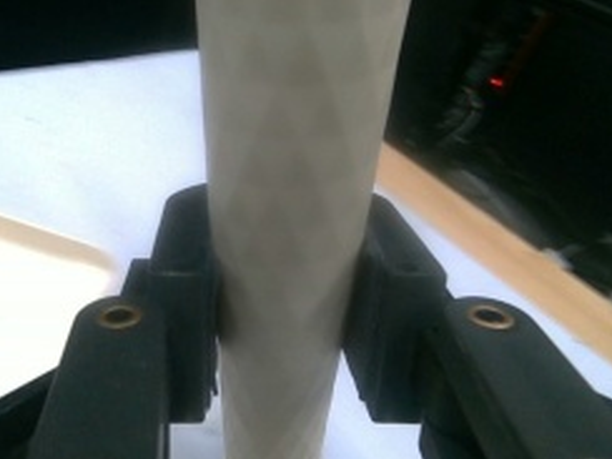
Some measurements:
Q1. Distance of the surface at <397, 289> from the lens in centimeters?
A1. 7.9

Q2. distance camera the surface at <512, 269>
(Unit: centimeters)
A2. 43.0

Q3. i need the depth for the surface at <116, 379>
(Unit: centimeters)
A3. 5.8

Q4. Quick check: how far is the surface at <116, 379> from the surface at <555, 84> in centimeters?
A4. 188.8

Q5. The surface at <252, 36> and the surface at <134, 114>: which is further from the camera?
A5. surface at <134, 114>

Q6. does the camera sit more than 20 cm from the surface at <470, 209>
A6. yes

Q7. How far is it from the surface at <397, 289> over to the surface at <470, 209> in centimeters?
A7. 42.2

